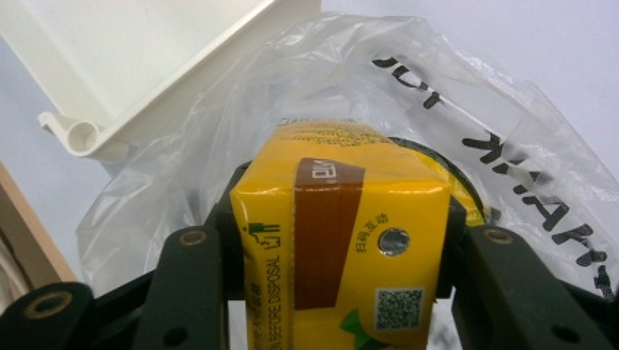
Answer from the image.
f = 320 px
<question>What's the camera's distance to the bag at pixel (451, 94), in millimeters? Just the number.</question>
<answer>228</answer>
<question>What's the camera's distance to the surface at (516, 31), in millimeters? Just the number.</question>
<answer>234</answer>
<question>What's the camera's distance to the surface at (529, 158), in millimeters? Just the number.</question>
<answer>217</answer>
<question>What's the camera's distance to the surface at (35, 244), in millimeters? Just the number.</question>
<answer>262</answer>
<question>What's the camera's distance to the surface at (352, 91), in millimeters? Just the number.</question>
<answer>237</answer>
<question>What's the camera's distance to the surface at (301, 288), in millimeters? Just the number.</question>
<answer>73</answer>
